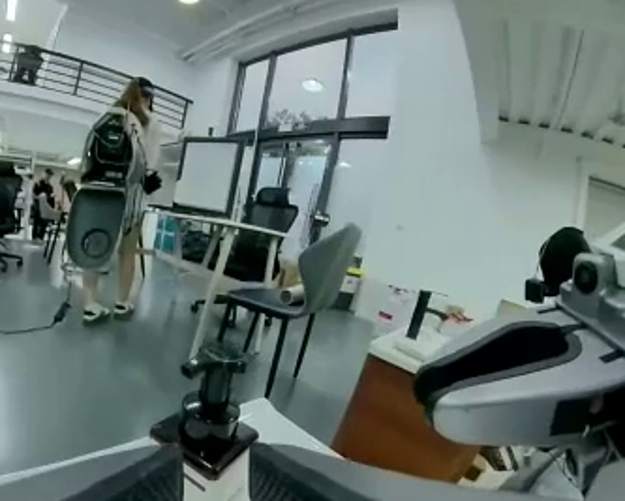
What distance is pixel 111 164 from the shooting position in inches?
47.80

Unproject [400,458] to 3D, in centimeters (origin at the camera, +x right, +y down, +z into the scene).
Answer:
(30.0, 58.4, 72.9)

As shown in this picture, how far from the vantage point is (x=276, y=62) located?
525.9 centimetres

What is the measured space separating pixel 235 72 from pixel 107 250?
5746mm

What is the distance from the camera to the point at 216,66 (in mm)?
5511

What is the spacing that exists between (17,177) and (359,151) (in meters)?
4.409

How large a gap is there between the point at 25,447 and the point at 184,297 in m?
2.001

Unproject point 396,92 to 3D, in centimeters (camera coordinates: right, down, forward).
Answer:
(120.4, -209.3, 384.4)

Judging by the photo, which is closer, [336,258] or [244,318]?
[336,258]

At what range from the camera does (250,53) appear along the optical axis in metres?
5.291

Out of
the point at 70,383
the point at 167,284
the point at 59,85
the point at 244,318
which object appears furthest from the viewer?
the point at 59,85

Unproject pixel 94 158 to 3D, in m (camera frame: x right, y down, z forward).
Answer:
(-1.066, -0.535, 1.174)

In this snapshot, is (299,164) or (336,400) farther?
(299,164)

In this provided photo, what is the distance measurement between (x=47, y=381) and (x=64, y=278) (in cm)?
170.9

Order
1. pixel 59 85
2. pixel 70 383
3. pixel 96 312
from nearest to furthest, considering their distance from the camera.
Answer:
pixel 70 383
pixel 96 312
pixel 59 85

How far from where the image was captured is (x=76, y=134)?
404.2cm

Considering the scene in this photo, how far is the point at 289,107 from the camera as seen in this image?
502.4cm

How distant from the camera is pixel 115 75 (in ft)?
14.325

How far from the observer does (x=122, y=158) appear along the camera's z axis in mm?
1233

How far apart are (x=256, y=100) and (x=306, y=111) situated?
127.7 cm

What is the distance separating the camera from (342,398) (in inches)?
55.03

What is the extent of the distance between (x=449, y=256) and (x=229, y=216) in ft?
9.079

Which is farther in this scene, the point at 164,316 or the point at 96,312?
the point at 164,316
